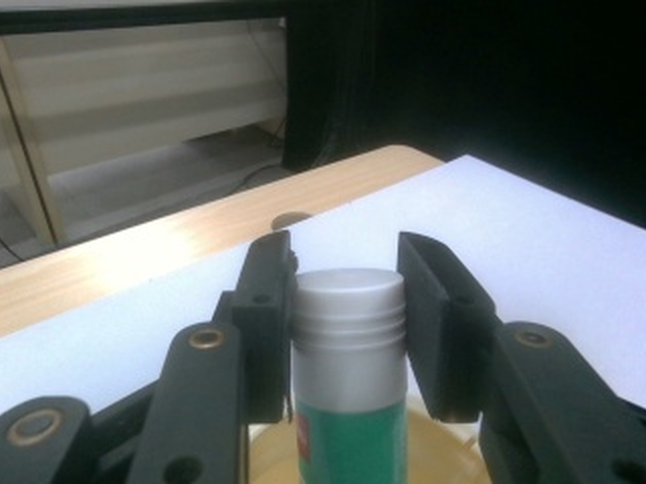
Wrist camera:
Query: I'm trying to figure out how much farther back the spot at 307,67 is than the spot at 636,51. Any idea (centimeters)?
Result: about 73.4 cm
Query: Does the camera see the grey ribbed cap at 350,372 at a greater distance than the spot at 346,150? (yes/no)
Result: no
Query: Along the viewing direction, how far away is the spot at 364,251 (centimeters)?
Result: about 35.9 cm
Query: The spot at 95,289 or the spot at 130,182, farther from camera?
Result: the spot at 130,182
